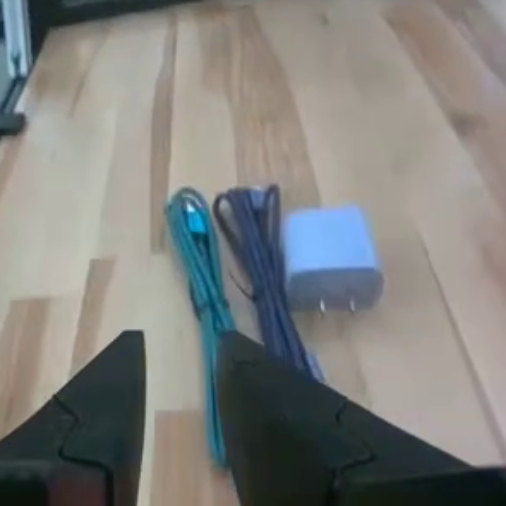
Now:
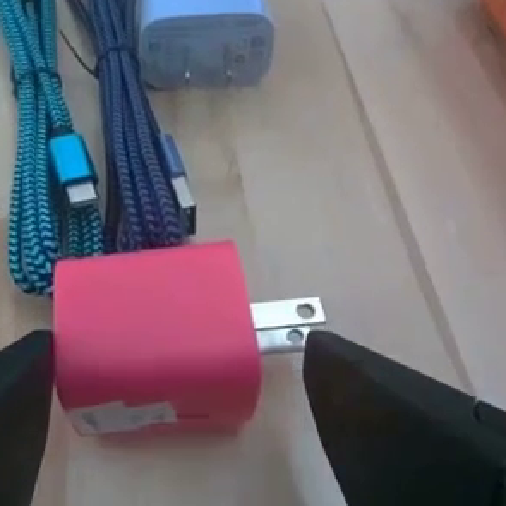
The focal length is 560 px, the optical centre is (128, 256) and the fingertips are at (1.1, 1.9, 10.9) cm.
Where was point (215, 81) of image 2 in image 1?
[341, 307]
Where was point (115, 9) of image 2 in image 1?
[264, 251]
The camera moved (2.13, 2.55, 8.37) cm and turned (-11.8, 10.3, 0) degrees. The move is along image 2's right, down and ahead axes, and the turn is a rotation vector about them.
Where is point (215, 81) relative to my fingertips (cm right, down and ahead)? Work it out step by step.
Match in image 1: (341, 307)
Lens distortion: small
Corrected for the turn = (341, 307) rotated by (11.8, -10.3, 0) degrees = (232, 191)
Shift in y = 191 - 81 = 110 px
Pixels from centre = 191 - 256 = -65 px
Depth = (focal length * move down - pixels from centre * move ahead) / shift = (560 * 2.55 - (-65) * 8.37) / 110 = (1428 - (-544.05)) / 110 = 1972.05 / 110 = 17.9 cm
Right of the camera = (x - centre x) * depth / focal length = (215 - 128) * 17.9 / 560 = 2.8 cm
Down from the camera = (y - centre y) * depth / focal length = (81 - 256) * 17.9 / 560 = -5.6 cm
From the fingertips = (right, down, depth) - fingertips = (2.8, -5.6, 17.9) - (1.1, 1.9, 10.9) = (1.7, -7.5, 7.0) cm
Is that point where the fingertips would close? no
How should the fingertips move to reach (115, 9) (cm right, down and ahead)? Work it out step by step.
Match in image 1: (264, 251)
Lens distortion: small
Corrected for the turn = (264, 251) rotated by (11.8, -10.3, 0) degrees = (162, 135)
Shift in y = 135 - 9 = 126 px
Pixels from centre = 135 - 256 = -121 px
Depth = (focal length * move down - pixels from centre * move ahead) / shift = (560 * 2.55 - (-121) * 8.37) / 126 = (1428 - (-1012.77)) / 126 = 2440.77 / 126 = 19.4 cm
Right of the camera = (x - centre x) * depth / focal length = (115 - 128) * 19.4 / 560 = -0.5 cm
Down from the camera = (y - centre y) * depth / focal length = (9 - 256) * 19.4 / 560 = -8.6 cm
From the fingertips = (right, down, depth) - fingertips = (-0.5, -8.6, 19.4) - (1.1, 1.9, 10.9) = (-1.6, -10.5, 8.5) cm
Is that point where the fingertips would close? no
